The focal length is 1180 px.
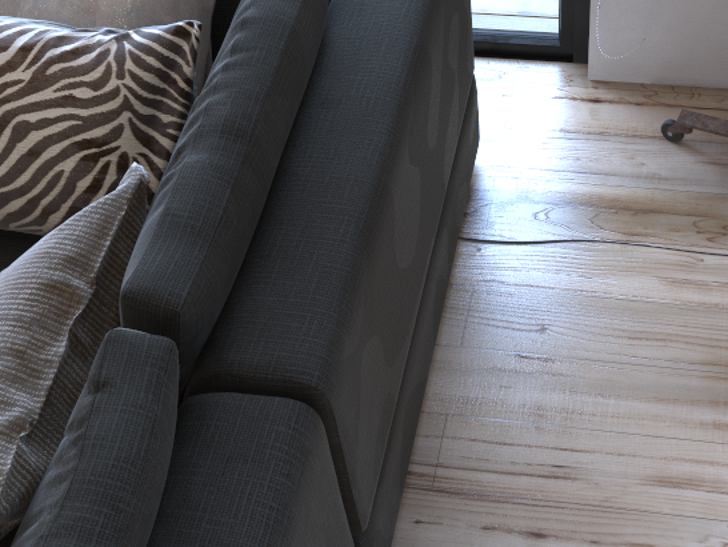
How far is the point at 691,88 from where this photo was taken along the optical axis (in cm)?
241

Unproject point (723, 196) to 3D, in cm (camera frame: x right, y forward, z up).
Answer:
(68, 220, 15)

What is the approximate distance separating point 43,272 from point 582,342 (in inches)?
38.7

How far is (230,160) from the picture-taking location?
141 centimetres

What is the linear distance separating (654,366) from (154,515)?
105 centimetres

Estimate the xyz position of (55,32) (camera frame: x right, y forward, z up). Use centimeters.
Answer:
(-42, 167, 33)

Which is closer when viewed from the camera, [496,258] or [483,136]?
[496,258]

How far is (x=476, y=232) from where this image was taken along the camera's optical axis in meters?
2.22

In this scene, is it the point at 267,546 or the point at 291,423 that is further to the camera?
the point at 291,423

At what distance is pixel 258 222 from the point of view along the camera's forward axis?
4.92 feet

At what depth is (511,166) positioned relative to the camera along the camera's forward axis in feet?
7.61

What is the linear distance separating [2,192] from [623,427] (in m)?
1.01

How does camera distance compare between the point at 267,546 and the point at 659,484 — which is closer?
the point at 267,546

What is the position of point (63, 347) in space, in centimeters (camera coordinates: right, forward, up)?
(-33, 133, -8)

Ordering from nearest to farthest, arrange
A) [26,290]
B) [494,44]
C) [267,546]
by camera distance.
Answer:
[267,546], [26,290], [494,44]

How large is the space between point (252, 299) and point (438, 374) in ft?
2.23

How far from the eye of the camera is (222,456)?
4.14 feet

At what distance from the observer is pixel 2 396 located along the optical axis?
1.28 metres

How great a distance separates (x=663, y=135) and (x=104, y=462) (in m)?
1.50

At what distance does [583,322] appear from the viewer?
2049mm

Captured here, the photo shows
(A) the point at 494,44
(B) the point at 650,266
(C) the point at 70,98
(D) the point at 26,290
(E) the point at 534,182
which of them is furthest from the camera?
(A) the point at 494,44

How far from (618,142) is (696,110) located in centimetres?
19

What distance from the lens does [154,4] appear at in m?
1.75
